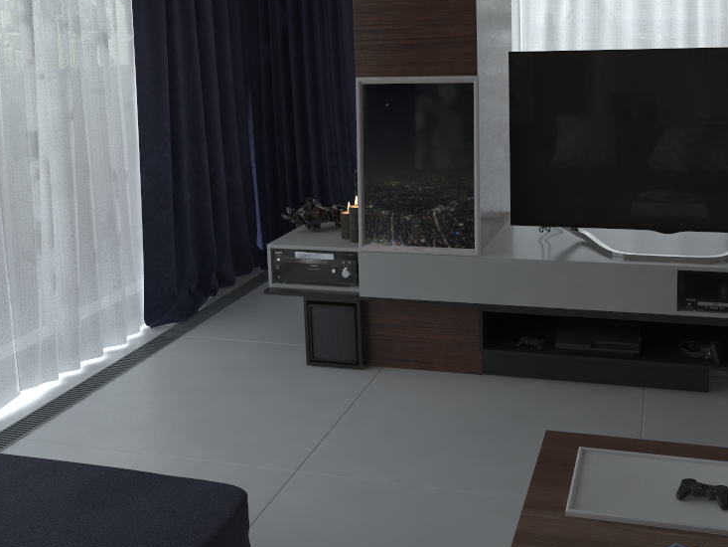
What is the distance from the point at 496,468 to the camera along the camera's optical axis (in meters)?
2.86

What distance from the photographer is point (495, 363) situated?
11.7ft

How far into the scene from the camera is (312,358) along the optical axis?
3781mm

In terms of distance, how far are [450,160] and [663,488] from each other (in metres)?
1.69

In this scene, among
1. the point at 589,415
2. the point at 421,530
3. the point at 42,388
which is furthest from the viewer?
the point at 42,388

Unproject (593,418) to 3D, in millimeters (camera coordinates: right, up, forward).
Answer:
(819, -512, 3174)

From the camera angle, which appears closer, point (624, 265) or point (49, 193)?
point (624, 265)

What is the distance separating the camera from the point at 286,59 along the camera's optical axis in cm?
504

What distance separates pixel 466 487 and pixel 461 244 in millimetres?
1023

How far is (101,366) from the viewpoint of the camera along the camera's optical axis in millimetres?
3911

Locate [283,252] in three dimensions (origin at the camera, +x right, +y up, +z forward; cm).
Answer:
(-34, 9, 377)

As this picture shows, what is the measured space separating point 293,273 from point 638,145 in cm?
151

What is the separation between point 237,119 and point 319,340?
5.98ft

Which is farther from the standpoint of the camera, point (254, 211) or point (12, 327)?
point (254, 211)

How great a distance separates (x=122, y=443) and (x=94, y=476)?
2.95 feet

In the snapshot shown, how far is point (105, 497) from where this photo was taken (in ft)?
7.26

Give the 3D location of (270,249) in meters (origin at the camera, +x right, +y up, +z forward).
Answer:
(-0.40, 0.11, 3.78)

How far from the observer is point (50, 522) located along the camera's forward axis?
208 cm

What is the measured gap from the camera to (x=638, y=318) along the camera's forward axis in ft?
10.8

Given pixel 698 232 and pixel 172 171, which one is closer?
pixel 698 232

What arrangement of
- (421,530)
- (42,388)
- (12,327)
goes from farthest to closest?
(42,388) > (12,327) > (421,530)

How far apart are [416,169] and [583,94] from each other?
71 centimetres

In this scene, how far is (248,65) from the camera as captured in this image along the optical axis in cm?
510
